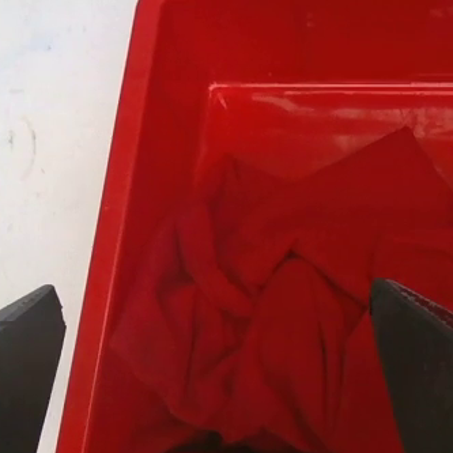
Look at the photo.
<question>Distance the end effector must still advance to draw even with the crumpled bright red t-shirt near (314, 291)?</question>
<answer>Estimated 4.3 cm.</answer>
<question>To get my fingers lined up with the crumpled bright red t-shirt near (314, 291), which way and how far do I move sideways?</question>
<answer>4.2 cm to the right, more or less.</answer>
